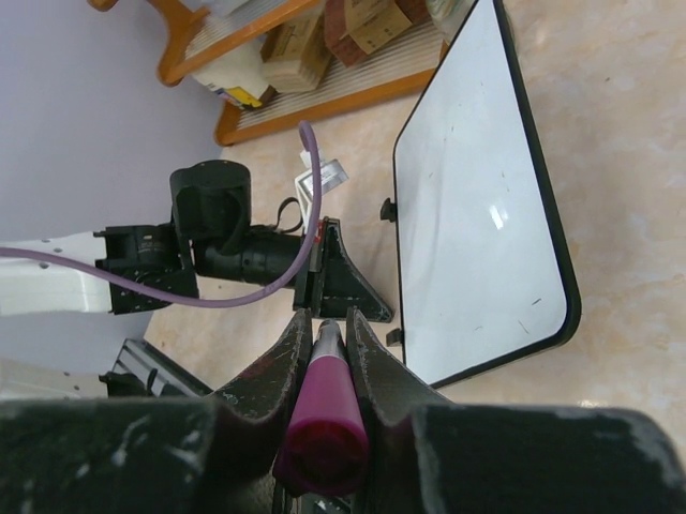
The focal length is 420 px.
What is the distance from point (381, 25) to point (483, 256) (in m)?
0.415

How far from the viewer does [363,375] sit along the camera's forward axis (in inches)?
3.44

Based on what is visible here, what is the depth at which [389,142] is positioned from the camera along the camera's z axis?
55.0 cm

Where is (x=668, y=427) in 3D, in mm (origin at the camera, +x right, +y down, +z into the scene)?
(223, 115, 285)

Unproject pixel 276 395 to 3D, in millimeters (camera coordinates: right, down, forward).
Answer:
(-12, 25, 77)

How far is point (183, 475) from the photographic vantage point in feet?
0.105

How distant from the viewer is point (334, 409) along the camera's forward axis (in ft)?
0.231

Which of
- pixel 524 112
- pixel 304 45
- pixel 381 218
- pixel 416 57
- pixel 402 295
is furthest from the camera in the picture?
pixel 304 45

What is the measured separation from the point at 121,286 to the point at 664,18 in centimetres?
54.7

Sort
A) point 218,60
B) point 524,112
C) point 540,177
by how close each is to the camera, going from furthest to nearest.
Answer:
point 218,60 > point 524,112 > point 540,177

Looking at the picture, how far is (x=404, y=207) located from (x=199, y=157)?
22.06 inches

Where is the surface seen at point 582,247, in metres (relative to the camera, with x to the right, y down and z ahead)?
(0.205, -0.011, 0.357)

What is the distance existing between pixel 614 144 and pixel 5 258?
534mm

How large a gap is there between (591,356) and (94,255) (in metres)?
0.424

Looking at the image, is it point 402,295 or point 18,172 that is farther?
point 18,172

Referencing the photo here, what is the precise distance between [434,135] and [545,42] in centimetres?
18.5

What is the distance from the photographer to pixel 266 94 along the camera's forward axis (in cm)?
74.2

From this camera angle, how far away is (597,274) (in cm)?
34.3

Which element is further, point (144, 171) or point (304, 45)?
point (144, 171)

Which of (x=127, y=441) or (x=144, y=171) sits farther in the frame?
(x=144, y=171)

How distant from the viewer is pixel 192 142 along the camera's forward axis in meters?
0.836

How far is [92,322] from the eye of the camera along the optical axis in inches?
30.11

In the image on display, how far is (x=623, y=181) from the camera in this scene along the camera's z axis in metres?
0.355
